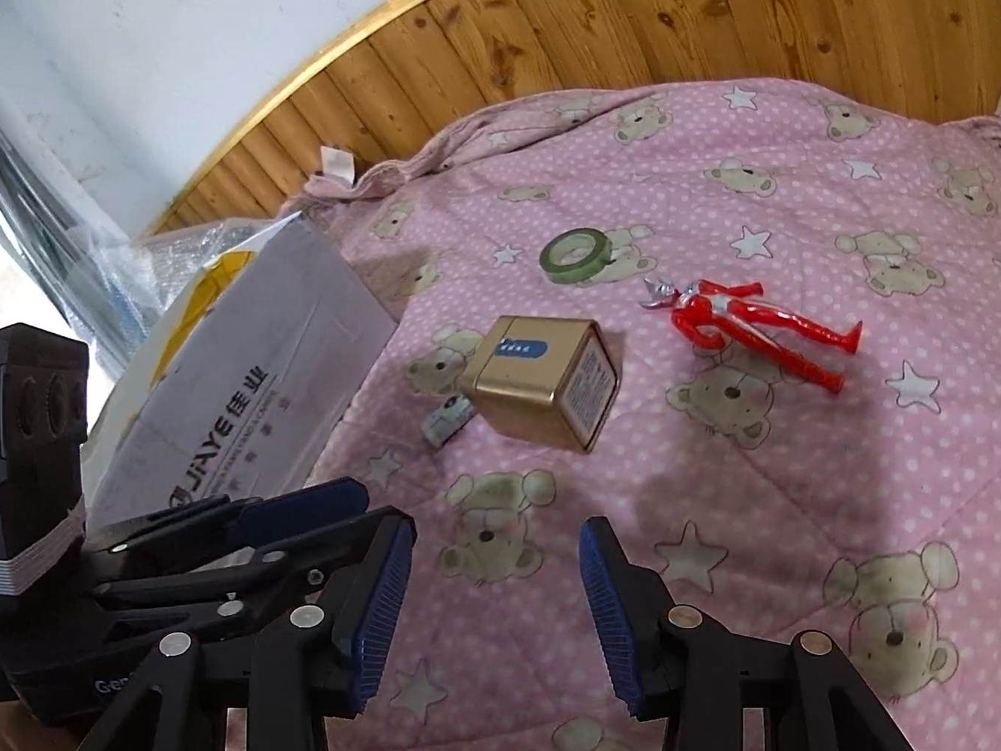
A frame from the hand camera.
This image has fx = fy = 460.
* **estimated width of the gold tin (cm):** 7
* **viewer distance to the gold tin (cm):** 18
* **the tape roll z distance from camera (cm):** 29
